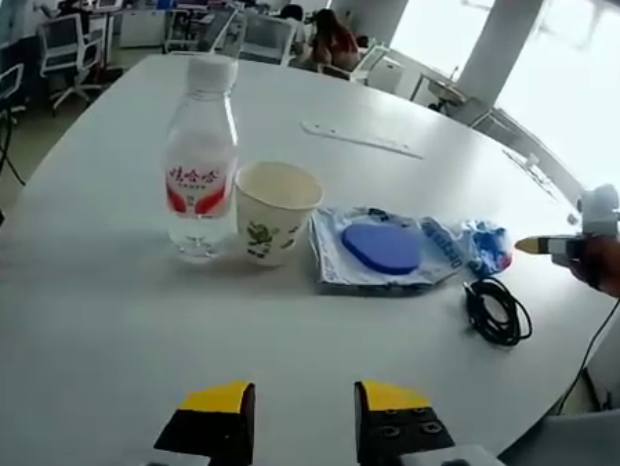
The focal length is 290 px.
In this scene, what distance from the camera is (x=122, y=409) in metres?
0.141

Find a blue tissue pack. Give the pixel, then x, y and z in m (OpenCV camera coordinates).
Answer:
[479, 245], at (0.264, 0.015, 0.398)

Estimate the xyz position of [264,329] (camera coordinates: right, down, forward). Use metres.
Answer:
(-0.037, 0.078, 0.225)

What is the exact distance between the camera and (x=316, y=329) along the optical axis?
0.238 meters

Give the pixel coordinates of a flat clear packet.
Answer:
[338,268]

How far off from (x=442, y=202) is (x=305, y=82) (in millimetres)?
588

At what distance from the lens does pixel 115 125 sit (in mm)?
388

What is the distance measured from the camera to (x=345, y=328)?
24.8 centimetres

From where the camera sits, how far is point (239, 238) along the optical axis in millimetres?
261

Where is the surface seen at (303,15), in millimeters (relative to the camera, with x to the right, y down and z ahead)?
(-54, -2039, 2176)

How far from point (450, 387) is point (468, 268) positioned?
0.196m

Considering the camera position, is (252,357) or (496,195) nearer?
(252,357)

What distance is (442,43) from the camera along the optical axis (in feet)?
9.720

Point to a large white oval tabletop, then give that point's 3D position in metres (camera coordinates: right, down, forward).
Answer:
(104, 328), at (-0.162, 0.071, 0.178)

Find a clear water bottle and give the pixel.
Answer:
(200, 159)

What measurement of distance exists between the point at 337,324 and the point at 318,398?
7.2cm

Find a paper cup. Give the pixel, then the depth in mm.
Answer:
(274, 209), 219 mm

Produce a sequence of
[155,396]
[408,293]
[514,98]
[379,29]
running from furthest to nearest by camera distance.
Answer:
[379,29] → [514,98] → [408,293] → [155,396]

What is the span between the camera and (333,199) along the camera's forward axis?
38.6 centimetres

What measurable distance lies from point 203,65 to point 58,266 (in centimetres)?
22.0

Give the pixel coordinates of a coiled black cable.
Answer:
(496, 310)

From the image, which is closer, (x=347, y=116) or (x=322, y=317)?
(x=322, y=317)

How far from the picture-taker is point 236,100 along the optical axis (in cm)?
56.7
